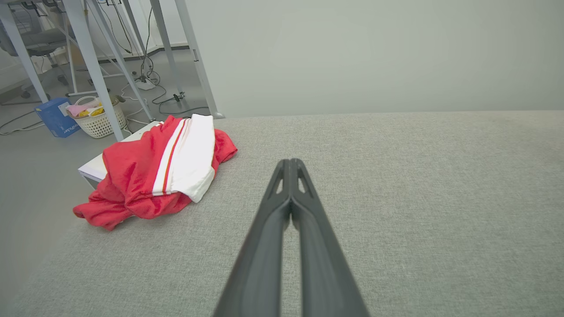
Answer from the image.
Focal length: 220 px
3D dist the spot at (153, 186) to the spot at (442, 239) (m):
0.32
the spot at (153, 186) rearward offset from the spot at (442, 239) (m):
0.03
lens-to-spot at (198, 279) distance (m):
0.21
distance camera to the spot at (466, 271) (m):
0.19
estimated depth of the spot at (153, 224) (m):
0.27
